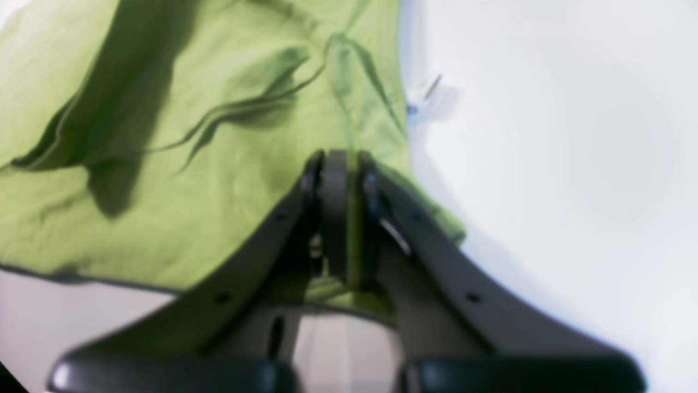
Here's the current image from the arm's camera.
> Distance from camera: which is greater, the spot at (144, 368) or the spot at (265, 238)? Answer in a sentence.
Between the spot at (144, 368) and the spot at (265, 238), the one lying at greater depth is the spot at (265, 238).
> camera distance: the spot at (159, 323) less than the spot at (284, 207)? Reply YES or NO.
YES
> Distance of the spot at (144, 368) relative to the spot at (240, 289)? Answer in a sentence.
From the spot at (240, 289) to the spot at (144, 368) it is 2.3 centimeters.
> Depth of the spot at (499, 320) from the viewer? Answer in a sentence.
In camera coordinates, the spot at (499, 320) has a depth of 5.2 centimeters.
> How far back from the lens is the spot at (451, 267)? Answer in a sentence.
The camera's distance to the spot at (451, 267) comes out to 6.5 centimeters.
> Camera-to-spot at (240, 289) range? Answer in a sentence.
The distance between the lens and the spot at (240, 289) is 6.0 centimeters.
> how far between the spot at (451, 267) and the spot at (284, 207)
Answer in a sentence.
The spot at (451, 267) and the spot at (284, 207) are 4.9 centimeters apart.
